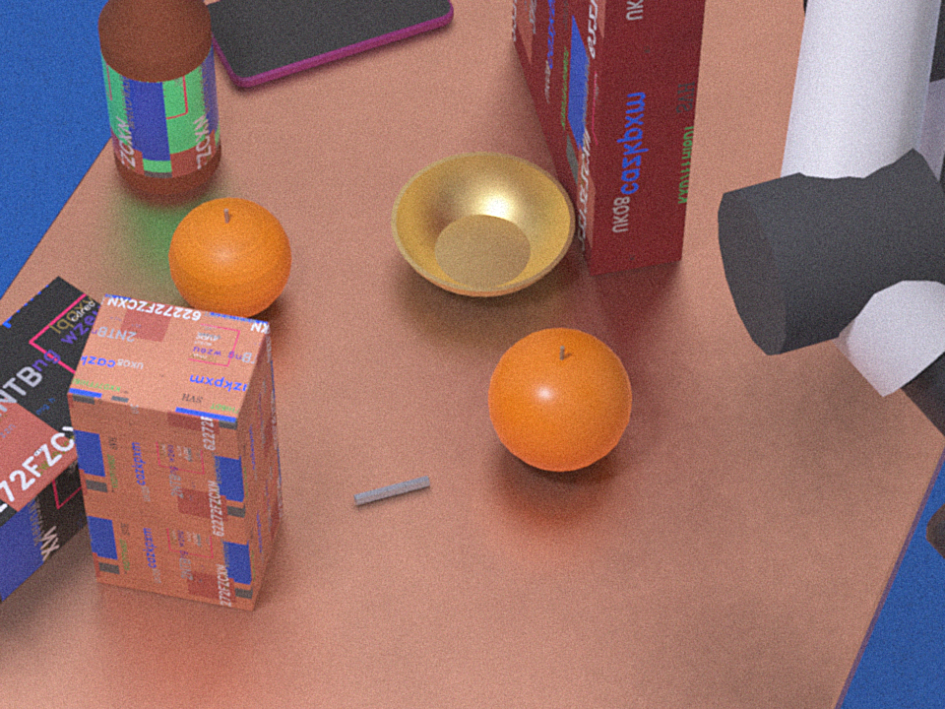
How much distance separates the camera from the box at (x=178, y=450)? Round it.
1.6 m.
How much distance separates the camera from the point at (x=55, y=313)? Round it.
1.7 m.
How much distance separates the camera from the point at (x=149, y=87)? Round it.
1.8 m.
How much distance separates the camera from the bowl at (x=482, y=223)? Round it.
1.9 m.
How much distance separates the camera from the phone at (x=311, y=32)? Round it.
2.0 m.
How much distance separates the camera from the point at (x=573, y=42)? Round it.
1.8 m.
